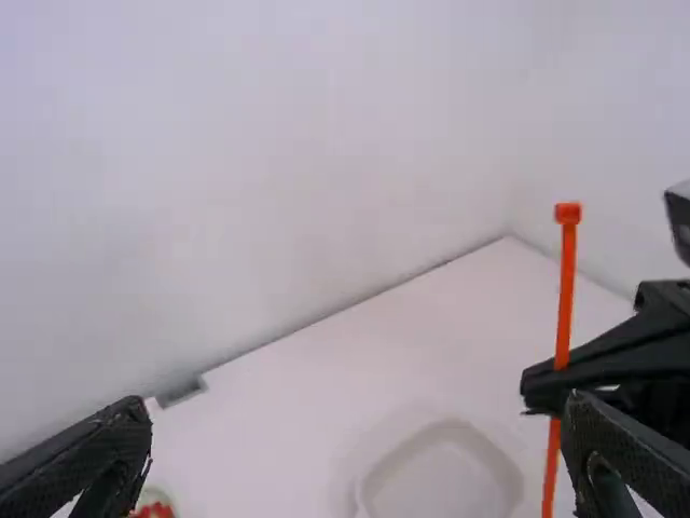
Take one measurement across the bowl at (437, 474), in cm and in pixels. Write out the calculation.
Physical span: about 17.3 cm
Edge pixels: (372, 468), (516, 468)
Apparent span = 516 - 372 = 144 px
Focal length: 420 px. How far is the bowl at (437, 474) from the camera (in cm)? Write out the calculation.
Depth = focal length * physical span / apparent span = 420 * 17.3 / 144 = 50.5 cm
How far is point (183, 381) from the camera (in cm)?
60.9
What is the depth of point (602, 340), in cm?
19.6
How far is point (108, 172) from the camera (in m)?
0.430
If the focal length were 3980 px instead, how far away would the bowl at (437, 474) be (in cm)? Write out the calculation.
Depth = focal length * physical span / apparent span = 3980 * 17.3 / 144 = 478.2 cm
